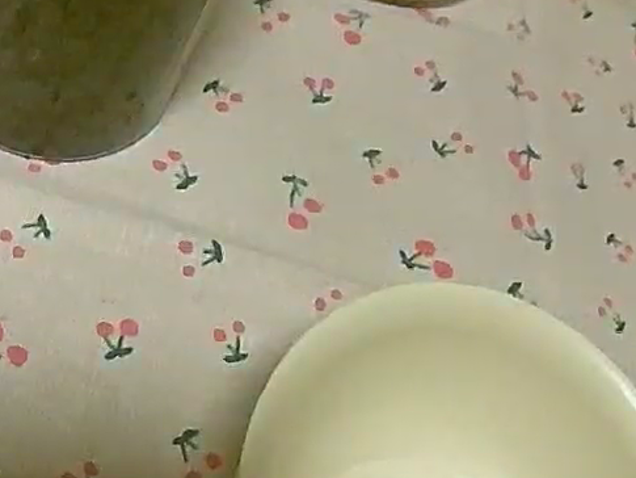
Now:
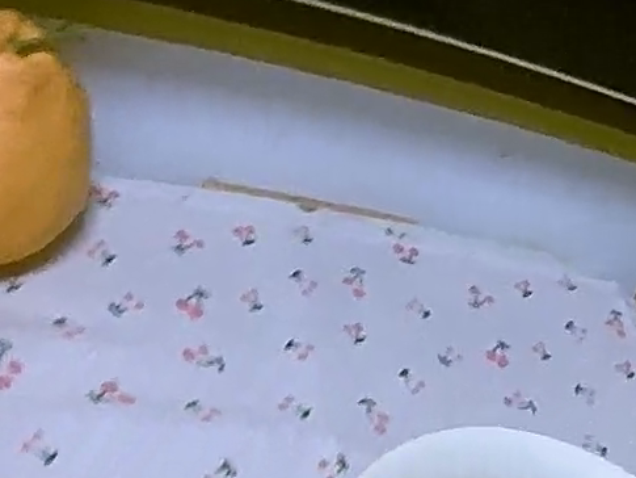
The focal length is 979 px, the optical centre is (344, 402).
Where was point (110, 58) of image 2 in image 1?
out of view
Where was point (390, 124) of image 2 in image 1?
out of view
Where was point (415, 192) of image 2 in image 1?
out of view
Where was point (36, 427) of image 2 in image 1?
out of view
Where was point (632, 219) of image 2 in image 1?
out of view
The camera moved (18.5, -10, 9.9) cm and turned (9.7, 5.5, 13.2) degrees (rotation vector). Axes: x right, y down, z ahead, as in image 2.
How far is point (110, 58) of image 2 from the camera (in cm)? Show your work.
Match in image 1: out of view, so can't triangulate
Depth: about 40.9 cm
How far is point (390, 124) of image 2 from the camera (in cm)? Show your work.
Match in image 1: out of view, so can't triangulate
Depth: about 46.9 cm
